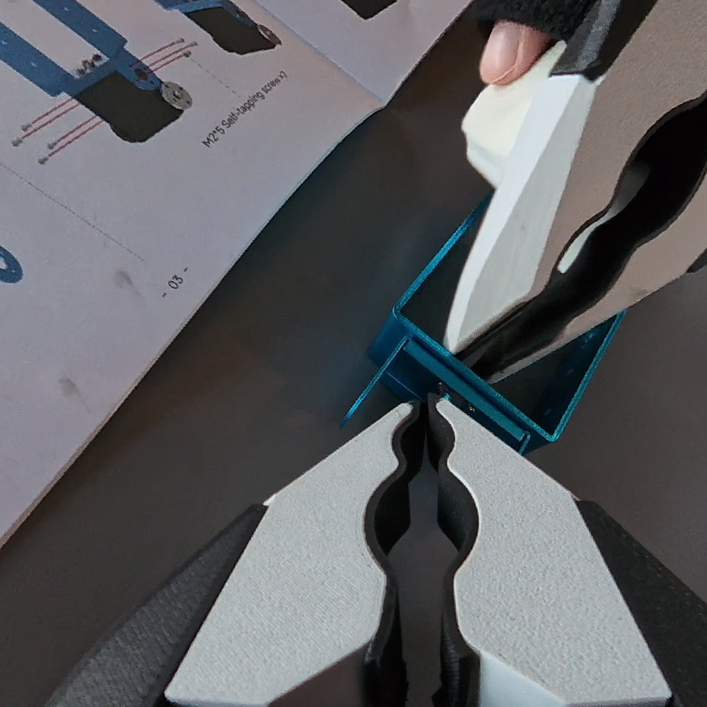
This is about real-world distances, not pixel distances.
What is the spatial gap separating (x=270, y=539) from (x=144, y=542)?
5.4 centimetres

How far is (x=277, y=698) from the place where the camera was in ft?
0.196

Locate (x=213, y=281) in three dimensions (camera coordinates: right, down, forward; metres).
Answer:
(-0.035, -0.016, 0.152)

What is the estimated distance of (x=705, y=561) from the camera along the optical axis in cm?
15.9

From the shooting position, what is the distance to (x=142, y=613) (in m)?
0.075

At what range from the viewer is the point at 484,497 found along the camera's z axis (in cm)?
9.2

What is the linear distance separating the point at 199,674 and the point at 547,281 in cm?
10.9

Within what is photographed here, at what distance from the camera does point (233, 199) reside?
0.160 m

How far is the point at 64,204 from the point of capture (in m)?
0.150

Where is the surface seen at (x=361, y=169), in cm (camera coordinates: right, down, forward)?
(0.5, -5.7, 18.9)

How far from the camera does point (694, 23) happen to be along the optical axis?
117 millimetres

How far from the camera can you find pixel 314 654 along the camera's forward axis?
0.065 m

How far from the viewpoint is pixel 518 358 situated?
14.0cm

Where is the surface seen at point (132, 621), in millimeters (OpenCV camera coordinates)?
(-31, 38, 74)
